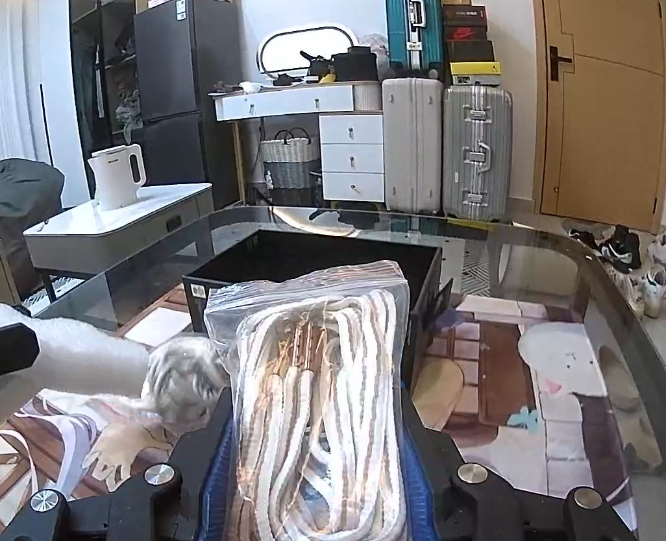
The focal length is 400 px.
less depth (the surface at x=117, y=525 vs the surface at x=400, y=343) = surface at x=117, y=525
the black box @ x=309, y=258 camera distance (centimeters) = 37.0
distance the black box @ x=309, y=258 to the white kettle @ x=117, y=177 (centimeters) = 121.8
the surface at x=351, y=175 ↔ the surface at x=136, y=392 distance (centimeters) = 204.2
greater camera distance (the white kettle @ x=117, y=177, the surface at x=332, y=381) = white kettle @ x=117, y=177
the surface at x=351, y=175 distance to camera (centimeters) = 210.8
